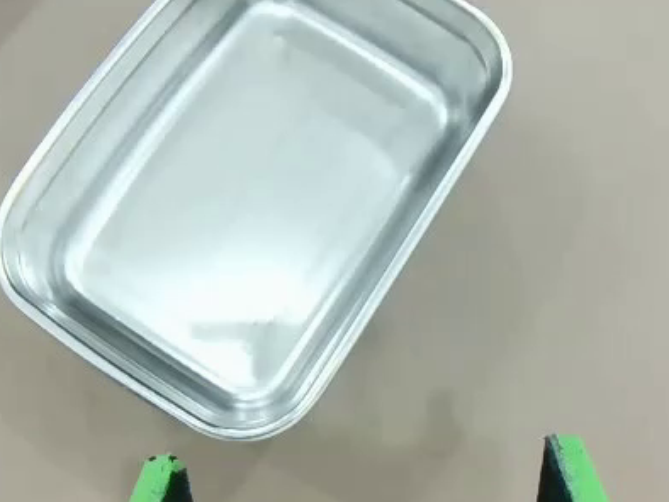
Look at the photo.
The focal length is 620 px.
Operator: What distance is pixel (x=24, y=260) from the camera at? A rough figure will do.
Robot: Around 21 centimeters
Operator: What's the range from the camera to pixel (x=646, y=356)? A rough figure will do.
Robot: Around 26 centimeters
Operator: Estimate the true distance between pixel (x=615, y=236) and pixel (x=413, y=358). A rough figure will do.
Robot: Around 11 centimeters
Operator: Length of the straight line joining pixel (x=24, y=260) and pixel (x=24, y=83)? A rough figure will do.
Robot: Around 10 centimeters
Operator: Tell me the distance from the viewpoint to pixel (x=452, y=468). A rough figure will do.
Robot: Around 24 centimeters
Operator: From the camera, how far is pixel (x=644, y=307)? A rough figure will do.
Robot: Around 27 centimeters
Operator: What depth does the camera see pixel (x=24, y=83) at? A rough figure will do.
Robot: Around 26 centimeters
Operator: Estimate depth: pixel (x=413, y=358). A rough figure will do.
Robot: Around 25 centimeters
